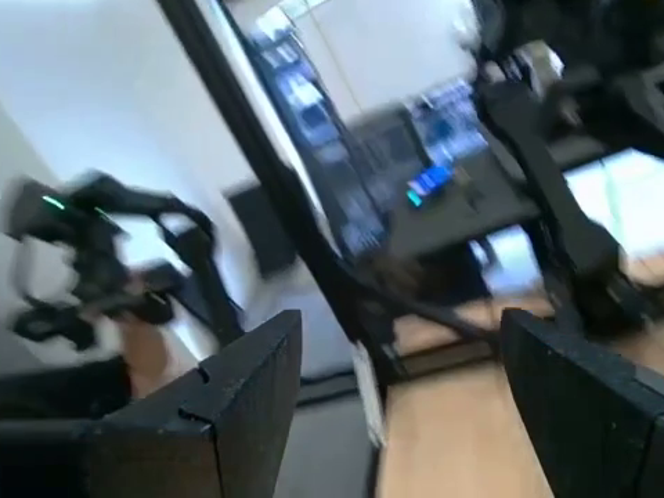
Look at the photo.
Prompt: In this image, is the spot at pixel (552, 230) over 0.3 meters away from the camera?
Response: Yes

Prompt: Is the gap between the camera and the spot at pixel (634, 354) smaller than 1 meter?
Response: Yes

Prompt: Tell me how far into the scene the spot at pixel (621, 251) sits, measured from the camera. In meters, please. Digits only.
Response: 0.598

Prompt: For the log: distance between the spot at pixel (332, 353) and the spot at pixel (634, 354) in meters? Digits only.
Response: 0.560

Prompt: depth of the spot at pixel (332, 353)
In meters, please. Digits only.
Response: 0.958

